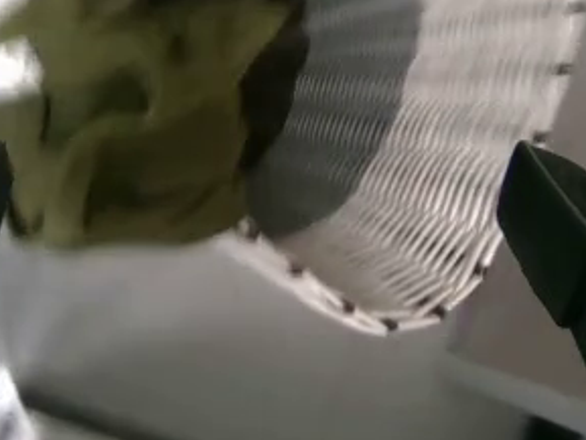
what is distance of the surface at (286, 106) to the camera Somewhere near 64.2 cm.
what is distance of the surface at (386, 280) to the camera Somewhere near 42.7 cm.
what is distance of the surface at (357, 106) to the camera Somewhere near 56.2 cm.
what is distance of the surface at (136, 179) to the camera Somewhere near 26.6 cm.
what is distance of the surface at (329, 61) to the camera Somewhere near 60.7 cm.
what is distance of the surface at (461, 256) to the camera Somewhere near 42.1 cm.
